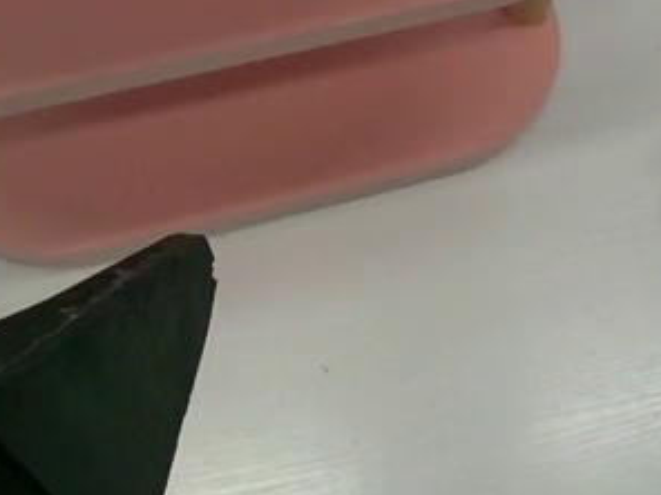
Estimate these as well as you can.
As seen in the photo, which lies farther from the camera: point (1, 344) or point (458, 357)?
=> point (458, 357)
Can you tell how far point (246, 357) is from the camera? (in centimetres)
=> 51.2 centimetres
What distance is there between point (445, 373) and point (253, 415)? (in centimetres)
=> 10.8 centimetres
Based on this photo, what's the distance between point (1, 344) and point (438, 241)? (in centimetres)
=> 43.6 centimetres
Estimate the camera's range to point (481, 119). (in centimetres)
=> 52.5 centimetres
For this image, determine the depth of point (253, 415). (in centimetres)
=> 50.2 centimetres
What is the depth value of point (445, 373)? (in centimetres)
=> 50.3 centimetres
